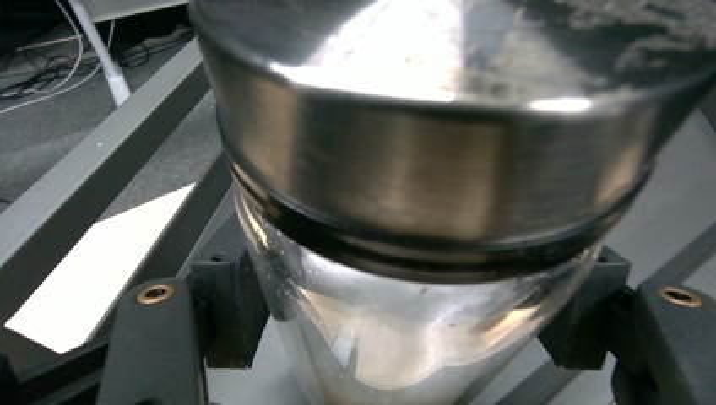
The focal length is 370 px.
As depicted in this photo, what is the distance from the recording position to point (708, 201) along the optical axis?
0.195 m

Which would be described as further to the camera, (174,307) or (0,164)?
(0,164)

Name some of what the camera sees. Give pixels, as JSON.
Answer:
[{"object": "clear glass jar", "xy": [389, 329]}, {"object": "wide brushed-metal lid", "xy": [423, 159]}]

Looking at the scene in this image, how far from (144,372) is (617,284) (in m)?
0.088

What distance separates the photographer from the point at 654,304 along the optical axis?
6.5cm

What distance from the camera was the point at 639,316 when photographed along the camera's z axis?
0.218 feet

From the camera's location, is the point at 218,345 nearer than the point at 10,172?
Yes

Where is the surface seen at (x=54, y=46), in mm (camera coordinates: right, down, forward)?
(-1363, -704, 1635)

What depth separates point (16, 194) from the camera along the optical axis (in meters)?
1.178

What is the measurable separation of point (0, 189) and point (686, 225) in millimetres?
1668

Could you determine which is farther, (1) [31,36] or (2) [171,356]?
(1) [31,36]

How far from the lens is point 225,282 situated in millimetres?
74

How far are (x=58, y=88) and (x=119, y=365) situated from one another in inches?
80.22

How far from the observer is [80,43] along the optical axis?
1.553m

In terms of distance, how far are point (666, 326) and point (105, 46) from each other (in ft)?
6.778

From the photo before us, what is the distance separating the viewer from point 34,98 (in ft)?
4.993

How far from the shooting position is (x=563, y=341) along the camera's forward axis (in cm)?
8.0

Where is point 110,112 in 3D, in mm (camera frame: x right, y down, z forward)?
(-1002, -367, 1471)
